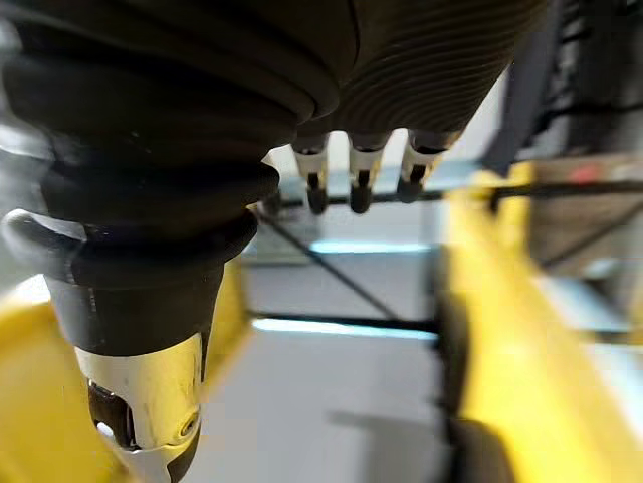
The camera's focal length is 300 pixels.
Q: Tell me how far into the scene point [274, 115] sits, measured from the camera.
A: It's about 6.4 centimetres away.
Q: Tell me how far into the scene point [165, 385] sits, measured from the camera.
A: It's about 8.9 centimetres away.
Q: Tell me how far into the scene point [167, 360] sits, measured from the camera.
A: It's about 8.2 centimetres away.
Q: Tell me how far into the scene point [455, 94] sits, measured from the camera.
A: It's about 8.6 centimetres away.
